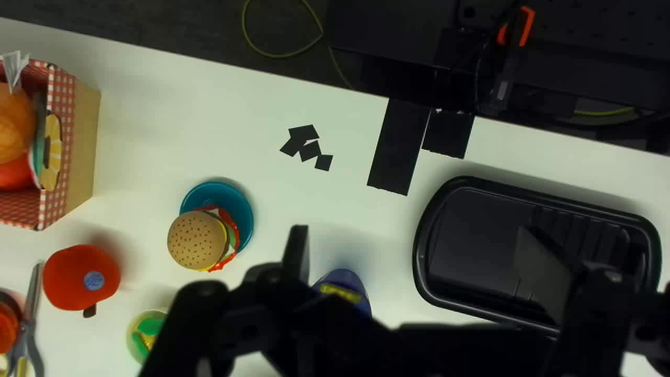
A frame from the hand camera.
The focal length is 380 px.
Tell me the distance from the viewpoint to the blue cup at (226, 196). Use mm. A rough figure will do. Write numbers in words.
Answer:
four hundred eighty-four millimetres
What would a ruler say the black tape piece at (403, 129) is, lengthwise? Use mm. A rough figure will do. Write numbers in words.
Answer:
one hundred seven millimetres
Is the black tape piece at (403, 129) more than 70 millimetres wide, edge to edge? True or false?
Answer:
false
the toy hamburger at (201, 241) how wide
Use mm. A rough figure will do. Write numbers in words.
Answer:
eighty millimetres
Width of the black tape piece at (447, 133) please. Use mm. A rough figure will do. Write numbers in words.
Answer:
forty-nine millimetres
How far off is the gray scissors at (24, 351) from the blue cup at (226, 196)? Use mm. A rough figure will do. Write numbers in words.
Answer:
three hundred seventy-eight millimetres
